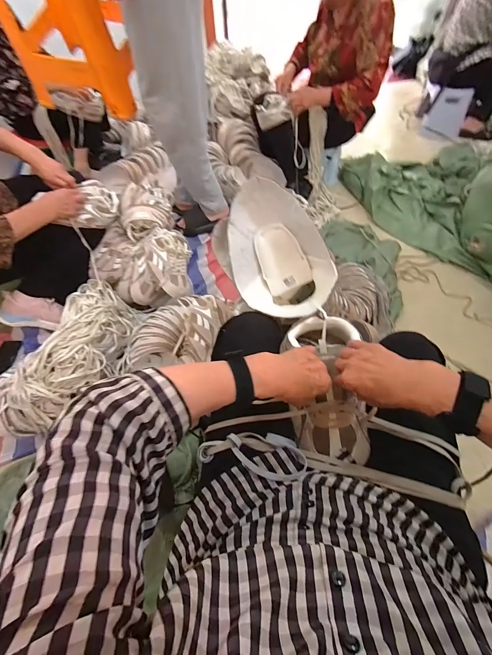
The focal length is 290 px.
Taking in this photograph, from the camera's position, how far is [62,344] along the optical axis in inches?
29.52

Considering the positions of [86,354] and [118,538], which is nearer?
[118,538]

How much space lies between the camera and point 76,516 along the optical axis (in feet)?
0.630

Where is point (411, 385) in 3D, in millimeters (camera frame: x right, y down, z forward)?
(186, 66, 327)

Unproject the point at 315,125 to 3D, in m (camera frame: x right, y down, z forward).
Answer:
(0.331, -0.962, 1.381)

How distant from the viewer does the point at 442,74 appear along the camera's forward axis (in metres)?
1.743

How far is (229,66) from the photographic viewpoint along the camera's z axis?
1.751 m

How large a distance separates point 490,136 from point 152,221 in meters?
2.234

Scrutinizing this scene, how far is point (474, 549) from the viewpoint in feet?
1.303

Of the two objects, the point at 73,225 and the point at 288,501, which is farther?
the point at 73,225

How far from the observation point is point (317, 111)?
134.8cm

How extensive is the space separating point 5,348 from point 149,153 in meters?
1.309

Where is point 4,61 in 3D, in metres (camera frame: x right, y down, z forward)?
(-1.131, -1.248, 1.361)

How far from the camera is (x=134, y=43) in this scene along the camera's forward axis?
0.857 m

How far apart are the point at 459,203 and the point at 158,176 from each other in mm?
1632

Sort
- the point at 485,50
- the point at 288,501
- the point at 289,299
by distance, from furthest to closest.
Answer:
the point at 485,50, the point at 289,299, the point at 288,501

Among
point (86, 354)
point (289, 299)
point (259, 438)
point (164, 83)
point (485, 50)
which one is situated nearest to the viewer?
point (259, 438)

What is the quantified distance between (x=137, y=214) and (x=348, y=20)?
120.3 cm

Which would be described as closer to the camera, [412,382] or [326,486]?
[412,382]

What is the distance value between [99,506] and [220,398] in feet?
0.489

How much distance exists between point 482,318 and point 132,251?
130.7 cm

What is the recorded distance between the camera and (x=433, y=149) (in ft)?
5.668

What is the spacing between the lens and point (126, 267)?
41.44 inches
